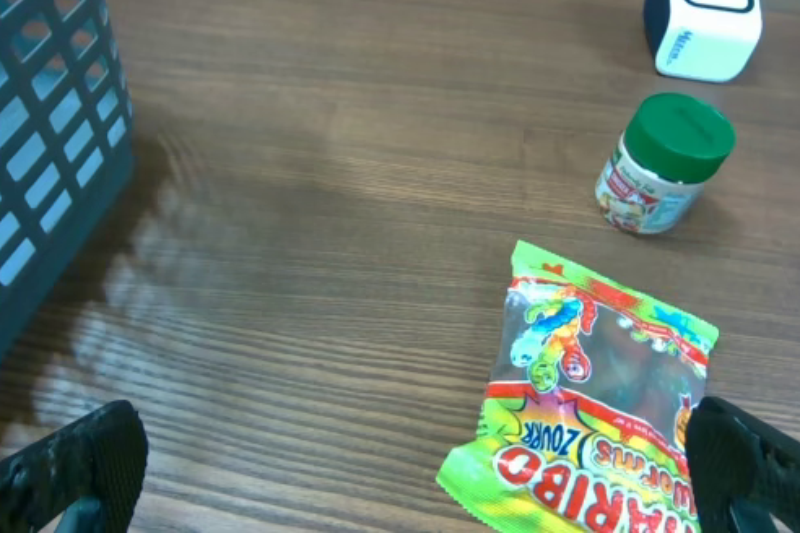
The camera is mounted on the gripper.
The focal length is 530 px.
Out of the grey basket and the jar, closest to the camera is the grey basket.
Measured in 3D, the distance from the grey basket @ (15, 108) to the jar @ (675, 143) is 37 cm.
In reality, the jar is 6 cm wide.
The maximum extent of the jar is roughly 10 cm.
